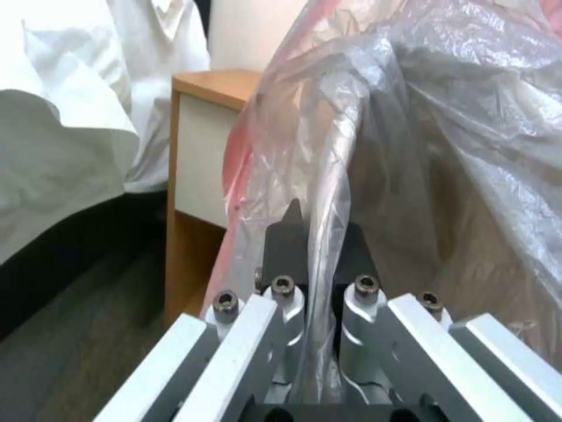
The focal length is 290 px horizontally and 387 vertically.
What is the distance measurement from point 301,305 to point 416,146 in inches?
3.69

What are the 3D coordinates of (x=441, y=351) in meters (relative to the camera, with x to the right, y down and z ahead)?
(0.039, 0.026, 0.069)

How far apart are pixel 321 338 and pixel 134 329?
2.161 feet

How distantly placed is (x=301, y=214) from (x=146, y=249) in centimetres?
79.4

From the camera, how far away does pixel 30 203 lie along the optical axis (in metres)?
0.28

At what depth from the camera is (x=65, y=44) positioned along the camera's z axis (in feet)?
0.65

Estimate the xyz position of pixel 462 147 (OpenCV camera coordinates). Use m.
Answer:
(0.087, -0.023, 0.137)

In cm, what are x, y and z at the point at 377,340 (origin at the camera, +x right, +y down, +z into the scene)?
(3.0, 3.0, 8.9)

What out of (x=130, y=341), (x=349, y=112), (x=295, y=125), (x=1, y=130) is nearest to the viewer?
(x=349, y=112)

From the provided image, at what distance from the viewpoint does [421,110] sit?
5.37 inches

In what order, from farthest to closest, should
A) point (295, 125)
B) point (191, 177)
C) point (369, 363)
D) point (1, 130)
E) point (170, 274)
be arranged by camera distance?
point (170, 274) → point (191, 177) → point (1, 130) → point (295, 125) → point (369, 363)

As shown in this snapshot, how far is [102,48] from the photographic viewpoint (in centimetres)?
23.3

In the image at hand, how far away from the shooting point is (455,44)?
12.3cm

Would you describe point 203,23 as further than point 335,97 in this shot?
Yes

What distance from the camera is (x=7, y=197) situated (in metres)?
0.26

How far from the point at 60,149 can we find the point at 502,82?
1.154 ft

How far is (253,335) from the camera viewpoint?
0.08 m

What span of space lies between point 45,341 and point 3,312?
218 millimetres

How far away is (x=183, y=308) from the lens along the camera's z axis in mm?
610

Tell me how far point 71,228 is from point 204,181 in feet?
0.63

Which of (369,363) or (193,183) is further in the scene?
(193,183)

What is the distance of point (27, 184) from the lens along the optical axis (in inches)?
10.68
